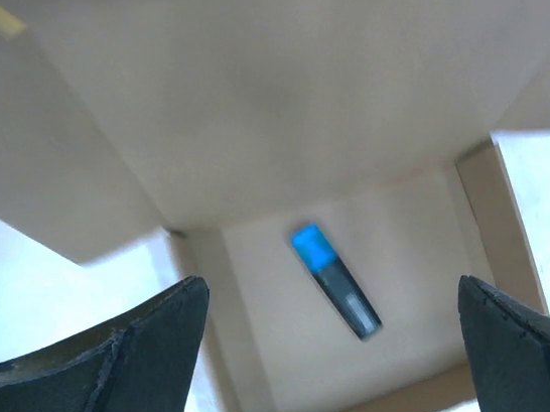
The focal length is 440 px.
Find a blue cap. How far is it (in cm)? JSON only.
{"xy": [313, 249], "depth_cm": 35.6}
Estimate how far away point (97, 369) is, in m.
0.080
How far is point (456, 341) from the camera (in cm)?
38.9
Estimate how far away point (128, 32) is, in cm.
14.5
